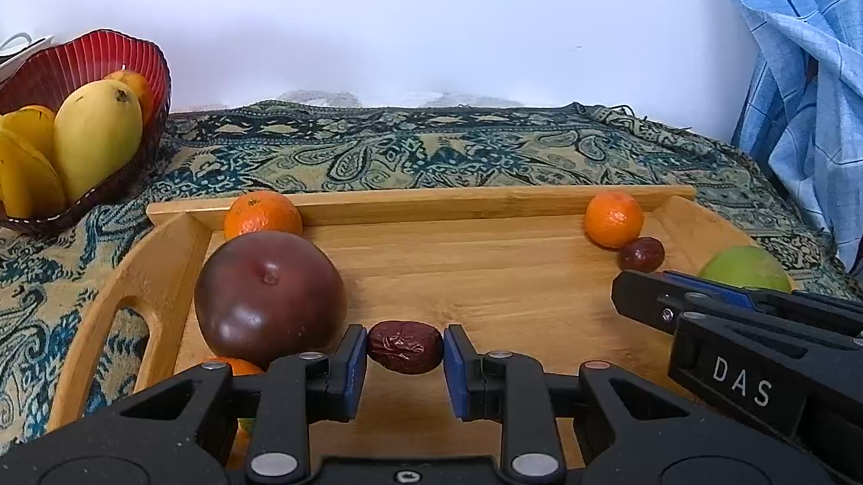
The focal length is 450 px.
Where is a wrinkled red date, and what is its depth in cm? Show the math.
Pixel: (404, 346)
Opposite edges: (404, 374), (406, 321)
Apparent size = √((406 - 404)² + (374 - 321)²) = 53 px
Actual size ≈ 1.8 cm
Depth = focal length · actual size / apparent size = 450 · 1.8 / 53 = 15.3 cm
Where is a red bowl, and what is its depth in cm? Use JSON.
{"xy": [56, 71], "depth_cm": 32.8}
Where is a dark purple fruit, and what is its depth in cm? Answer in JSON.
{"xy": [643, 254], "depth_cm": 22.6}
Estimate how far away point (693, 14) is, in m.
0.474
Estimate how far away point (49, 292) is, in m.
0.214
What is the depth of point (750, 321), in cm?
9.7
